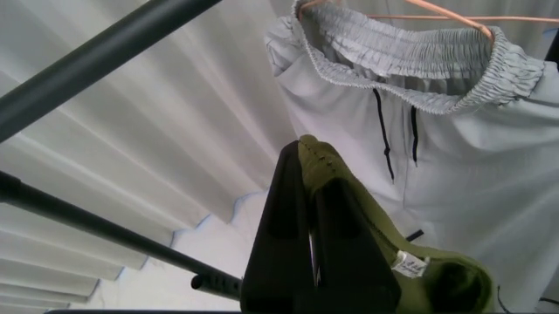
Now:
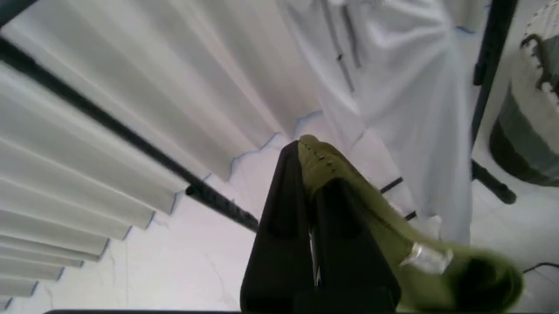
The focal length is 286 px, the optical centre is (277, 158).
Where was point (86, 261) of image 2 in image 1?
[73, 303]
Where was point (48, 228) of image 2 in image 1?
[34, 272]
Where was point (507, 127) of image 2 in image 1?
hidden
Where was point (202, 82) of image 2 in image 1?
[208, 125]
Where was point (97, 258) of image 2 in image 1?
[85, 299]
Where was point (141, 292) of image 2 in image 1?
out of view
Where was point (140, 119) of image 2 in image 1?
[140, 163]
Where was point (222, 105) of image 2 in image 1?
[227, 146]
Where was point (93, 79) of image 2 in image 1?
[93, 125]
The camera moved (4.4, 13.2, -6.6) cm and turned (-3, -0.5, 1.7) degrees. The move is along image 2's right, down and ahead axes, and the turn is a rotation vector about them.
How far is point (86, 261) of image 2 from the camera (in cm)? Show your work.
Match in image 1: (73, 303)
Lens distortion: small
Corrected for the turn = (73, 303) rotated by (3, 0.5, -1.7) degrees = (86, 290)
Shift in y = 290 − 261 = 29 px
Pixels from centre = 290 − 158 = 132 px
Depth = (focal length × move down − pixels from centre × move ahead) ÷ shift = (286 × 13.2 − 132 × (-6.6)) ÷ 29 = (3775.2 − (-871.2)) ÷ 29 = 4646.4 ÷ 29 = 160.2 cm
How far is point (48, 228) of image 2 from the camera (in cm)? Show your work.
Match in image 1: (34, 272)
Lens distortion: small
Corrected for the turn = (34, 272) rotated by (3, 0.5, -1.7) degrees = (46, 261)
Shift in y = 261 − 228 = 33 px
Pixels from centre = 261 − 158 = 103 px
Depth = (focal length × move down − pixels from centre × move ahead) ÷ shift = (286 × 13.2 − 103 × (-6.6)) ÷ 33 = (3775.2 − (-679.8)) ÷ 33 = 4455 ÷ 33 = 135.0 cm
